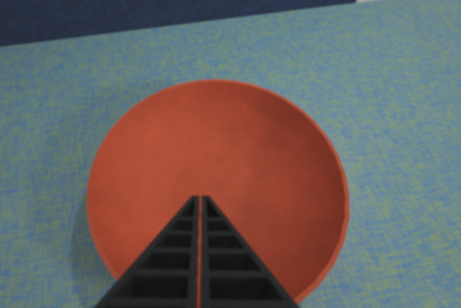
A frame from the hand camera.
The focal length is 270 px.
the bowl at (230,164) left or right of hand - right
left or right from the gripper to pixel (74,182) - left
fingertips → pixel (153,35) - 308 millimeters
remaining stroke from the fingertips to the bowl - 128 millimeters
